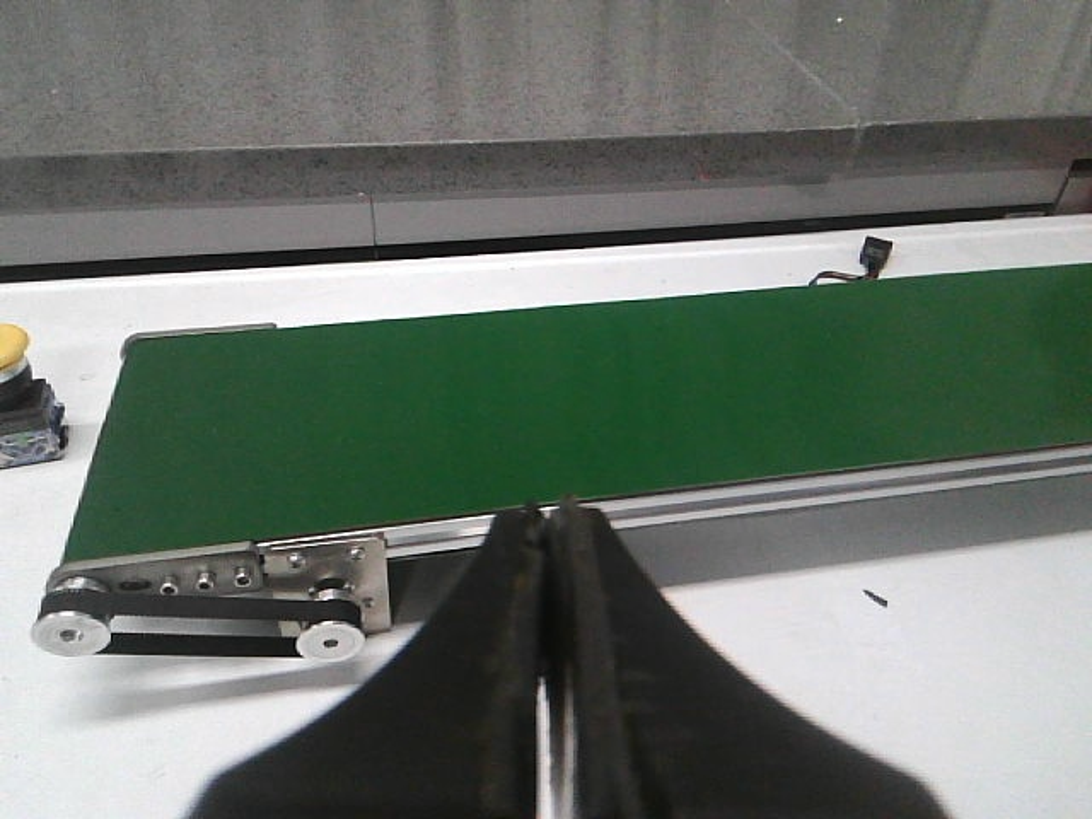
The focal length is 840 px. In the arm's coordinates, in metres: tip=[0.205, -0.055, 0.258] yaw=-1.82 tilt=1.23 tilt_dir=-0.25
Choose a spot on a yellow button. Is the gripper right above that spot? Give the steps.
Yellow button: at (12, 336)
Going straight down, the gripper lands: below the picture
Gap right in the picture ≈ -0.268 m
Gap up in the picture ≈ 0.285 m
Picture right, in the arm's axes = (cos(yaw), sin(yaw)) = (cos(-1.82), sin(-1.82)) = (-0.247, -0.969)
Picture up, in the arm's axes = (-sin(yaw), cos(yaw)) = (0.969, -0.247)
Move = gap right * picture right + gap up * picture up = -0.268 * (-0.247, -0.969) + 0.285 * (0.969, -0.247) = (0.342, 0.189) m
Target = tip + move = (0.205, -0.055) + (0.342, 0.189) = (0.547, 0.134) m
Length of the move = sqrt(0.342^2 + 0.189^2) = 0.391 m
Lined up (within 0.02 m)? 0.391 >= 0.02, so no
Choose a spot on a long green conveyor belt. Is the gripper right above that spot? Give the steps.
Long green conveyor belt: at (263, 434)
Going straight down, the gripper lands: below the picture
Gap right in the picture ≈ -0.124 m
Gap up in the picture ≈ 0.223 m
Picture right, in the arm's axes = (cos(yaw), sin(yaw)) = (cos(-1.82), sin(-1.82)) = (-0.247, -0.969)
Picture up, in the arm's axes = (-sin(yaw), cos(yaw)) = (0.969, -0.247)
Move = gap right * picture right + gap up * picture up = -0.124 * (-0.247, -0.969) + 0.223 * (0.969, -0.247) = (0.247, 0.065) m
Target = tip + move = (0.205, -0.055) + (0.247, 0.065) = (0.452, 0.010) m
Length of the move = sqrt(0.247^2 + 0.065^2) = 0.255 m
Lined up (within 0.02 m)? 0.255 >= 0.02, so no
